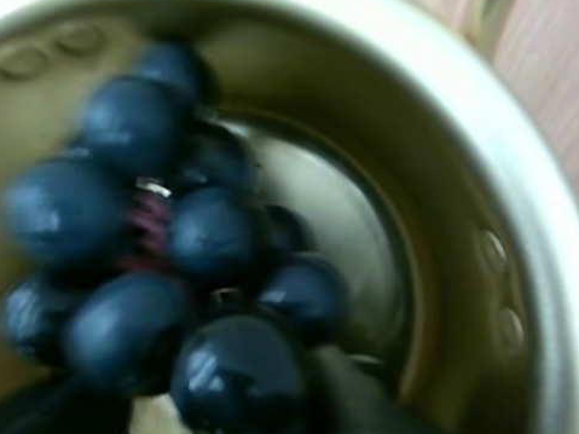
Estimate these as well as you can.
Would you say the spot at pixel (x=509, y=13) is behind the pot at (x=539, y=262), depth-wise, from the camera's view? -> Yep.
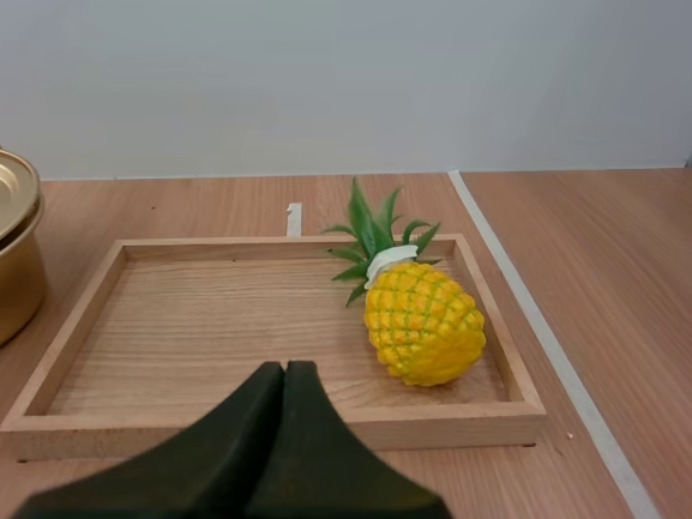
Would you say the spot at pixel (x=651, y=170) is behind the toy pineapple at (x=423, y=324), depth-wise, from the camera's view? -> Yep.
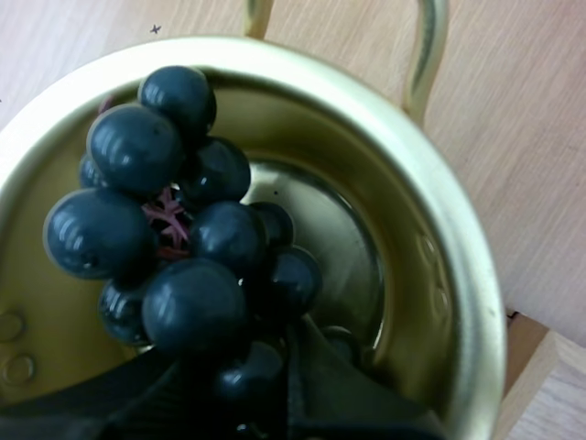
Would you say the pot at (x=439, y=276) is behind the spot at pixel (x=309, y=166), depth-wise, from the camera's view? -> Nope.
